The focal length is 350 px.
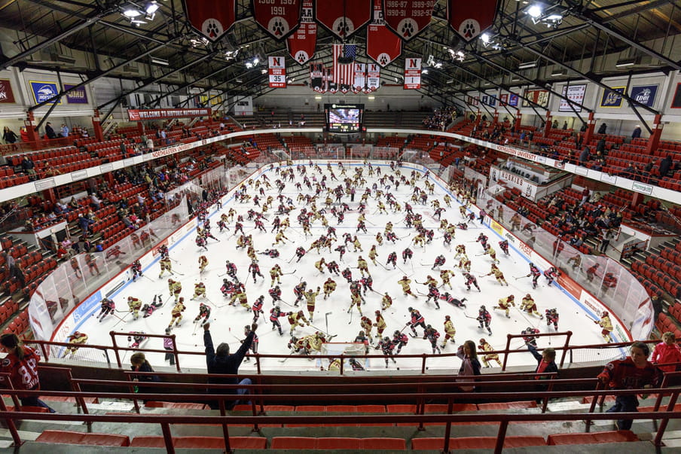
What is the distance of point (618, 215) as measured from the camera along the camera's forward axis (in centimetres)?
1579

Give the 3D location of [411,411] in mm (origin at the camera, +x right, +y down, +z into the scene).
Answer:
(1002, 2598, 4883)

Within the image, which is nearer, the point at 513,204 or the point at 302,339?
the point at 302,339

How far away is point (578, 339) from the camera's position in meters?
10.4

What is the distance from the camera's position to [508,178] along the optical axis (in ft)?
81.2

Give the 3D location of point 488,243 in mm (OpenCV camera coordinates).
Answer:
(7569, 847, 17734)

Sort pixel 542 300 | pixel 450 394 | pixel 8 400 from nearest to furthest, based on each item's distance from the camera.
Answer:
1. pixel 450 394
2. pixel 8 400
3. pixel 542 300

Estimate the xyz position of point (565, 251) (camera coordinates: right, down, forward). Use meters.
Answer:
(8.28, 0.92, 12.77)

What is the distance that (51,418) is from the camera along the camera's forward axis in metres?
2.12

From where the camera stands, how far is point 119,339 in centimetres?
1020

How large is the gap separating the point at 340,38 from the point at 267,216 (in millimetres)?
15718

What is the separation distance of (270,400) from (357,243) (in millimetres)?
11057

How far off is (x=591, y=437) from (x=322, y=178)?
29437 mm

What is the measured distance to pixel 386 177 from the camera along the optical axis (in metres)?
29.0

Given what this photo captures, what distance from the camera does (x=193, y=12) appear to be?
6.95 metres

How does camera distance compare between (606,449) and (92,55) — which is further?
(92,55)

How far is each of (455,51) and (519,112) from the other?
15.2 m

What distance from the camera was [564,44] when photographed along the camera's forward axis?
20672 millimetres

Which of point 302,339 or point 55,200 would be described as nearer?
point 302,339

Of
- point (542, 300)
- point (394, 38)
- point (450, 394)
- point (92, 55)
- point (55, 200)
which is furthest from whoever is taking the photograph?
point (92, 55)

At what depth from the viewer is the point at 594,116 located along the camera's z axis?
68.5ft

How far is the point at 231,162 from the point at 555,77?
1108 inches

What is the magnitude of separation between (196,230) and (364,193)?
431 inches
